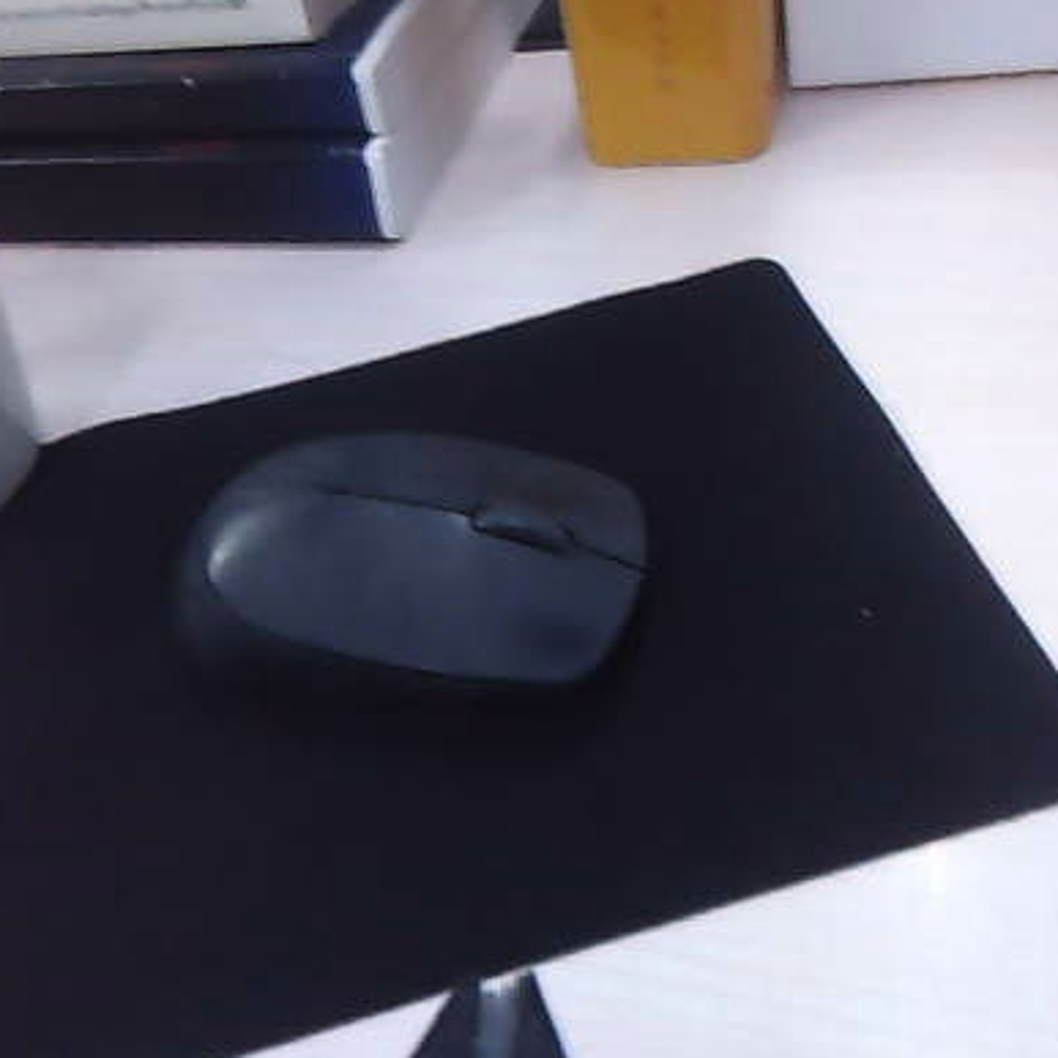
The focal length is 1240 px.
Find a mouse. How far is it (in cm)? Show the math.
Pixel: (397, 564)
Endpoints: (179, 564), (646, 564)
Size in the image = 646 − 179 = 467 px
True size ≈ 9.3 cm
Distance = focal length × true size / size in the image = 1240 × 9.3 / 467 = 24.7 cm
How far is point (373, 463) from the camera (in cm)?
25.0
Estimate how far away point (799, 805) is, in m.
0.222
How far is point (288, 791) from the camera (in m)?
0.239
